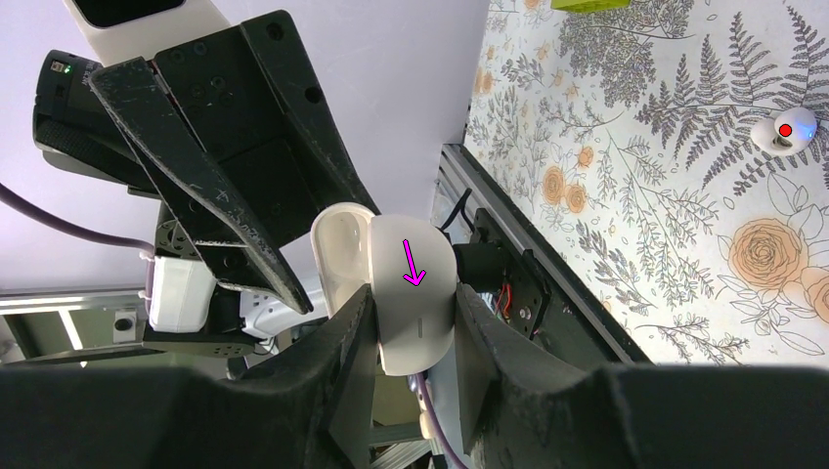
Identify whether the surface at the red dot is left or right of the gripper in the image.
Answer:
right
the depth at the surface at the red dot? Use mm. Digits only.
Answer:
209
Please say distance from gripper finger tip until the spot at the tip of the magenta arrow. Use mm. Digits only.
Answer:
28
